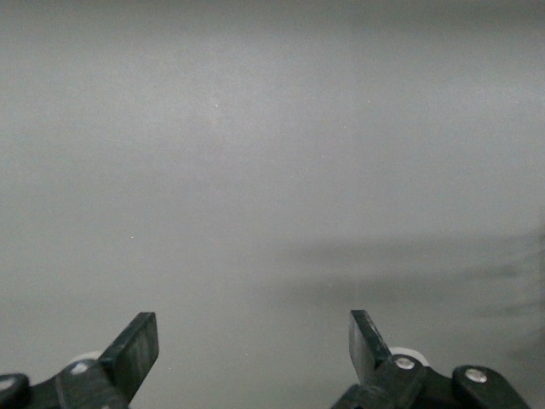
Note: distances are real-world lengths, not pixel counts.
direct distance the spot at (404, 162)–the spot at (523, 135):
18.2 cm.
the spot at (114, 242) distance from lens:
53.0 cm.
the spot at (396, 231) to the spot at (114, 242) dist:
45.0 cm.
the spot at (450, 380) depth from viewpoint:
10.3 cm.
